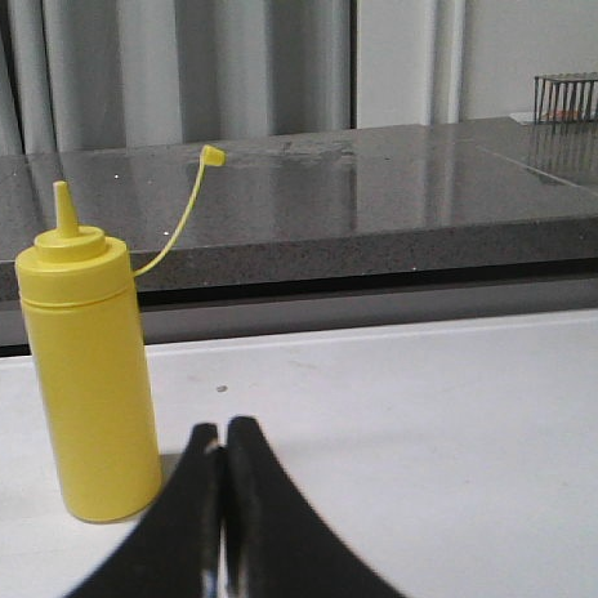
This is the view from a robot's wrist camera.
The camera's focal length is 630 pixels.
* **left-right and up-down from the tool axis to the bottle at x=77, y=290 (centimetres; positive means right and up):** -7.9, -4.1
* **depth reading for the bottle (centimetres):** 32.5
